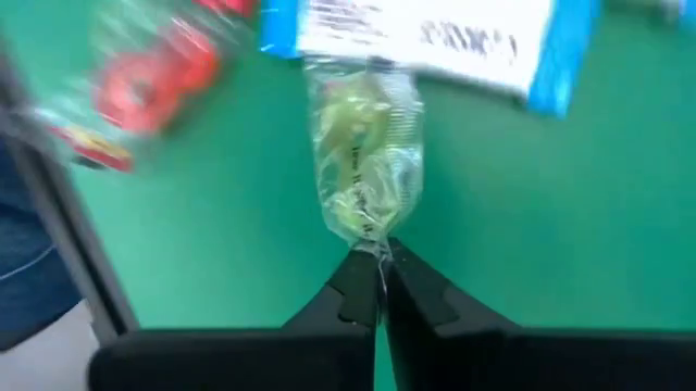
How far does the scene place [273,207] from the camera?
0.13 meters

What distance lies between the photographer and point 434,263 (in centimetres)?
12.4

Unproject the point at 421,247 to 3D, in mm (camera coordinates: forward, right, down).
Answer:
(124, 26, 18)

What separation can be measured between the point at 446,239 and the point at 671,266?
7.2 centimetres

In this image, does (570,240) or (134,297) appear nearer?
(570,240)

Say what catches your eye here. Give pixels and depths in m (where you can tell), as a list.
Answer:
- small clear yellowish-green sweet [364,153]
- blue-and-white bar [424,38]: 0.104 m

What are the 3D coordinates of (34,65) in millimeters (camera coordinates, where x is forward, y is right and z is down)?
(132, -118, -49)

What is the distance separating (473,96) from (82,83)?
141mm

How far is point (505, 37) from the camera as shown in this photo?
102 mm

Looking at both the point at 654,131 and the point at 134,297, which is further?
the point at 134,297

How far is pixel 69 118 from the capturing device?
13.4 cm

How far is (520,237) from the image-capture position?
0.389ft

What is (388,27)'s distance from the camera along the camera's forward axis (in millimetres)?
105

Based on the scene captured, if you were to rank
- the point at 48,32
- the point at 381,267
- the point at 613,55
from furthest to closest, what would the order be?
the point at 48,32 > the point at 613,55 > the point at 381,267

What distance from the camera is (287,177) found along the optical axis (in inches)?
4.96

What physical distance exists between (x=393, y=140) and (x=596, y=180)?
0.223 ft

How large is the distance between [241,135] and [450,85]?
7.3cm

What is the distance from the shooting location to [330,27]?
0.11m
